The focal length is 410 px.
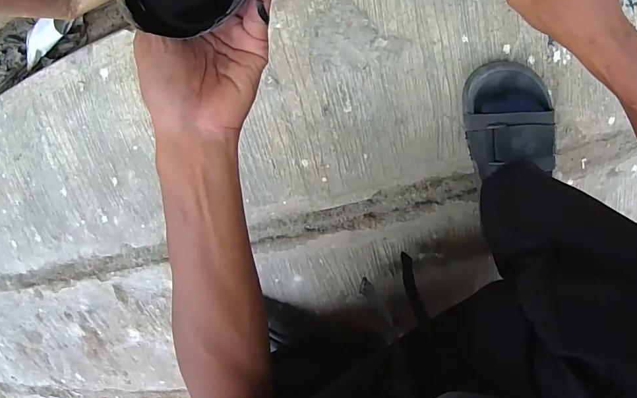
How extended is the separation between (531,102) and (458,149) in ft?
0.360

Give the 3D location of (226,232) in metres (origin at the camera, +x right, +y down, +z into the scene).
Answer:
(-0.063, 0.023, 0.271)

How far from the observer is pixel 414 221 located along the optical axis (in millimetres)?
530

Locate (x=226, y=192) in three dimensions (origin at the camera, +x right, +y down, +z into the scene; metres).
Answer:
(-0.061, -0.004, 0.262)

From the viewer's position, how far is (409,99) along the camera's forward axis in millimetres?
454

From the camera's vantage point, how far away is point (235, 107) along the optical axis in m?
0.244

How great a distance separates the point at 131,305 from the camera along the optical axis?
2.041 feet

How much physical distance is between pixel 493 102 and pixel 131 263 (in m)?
0.561

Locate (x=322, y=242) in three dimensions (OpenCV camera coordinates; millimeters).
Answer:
(5, 58, 542)

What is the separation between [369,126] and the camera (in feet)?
1.543

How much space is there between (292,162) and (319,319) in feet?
0.799

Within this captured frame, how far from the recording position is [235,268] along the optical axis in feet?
0.923

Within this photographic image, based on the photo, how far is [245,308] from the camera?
0.290 meters

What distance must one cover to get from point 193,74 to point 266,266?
0.372m

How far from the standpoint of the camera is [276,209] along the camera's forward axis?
1.728 feet

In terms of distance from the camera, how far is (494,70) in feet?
1.315
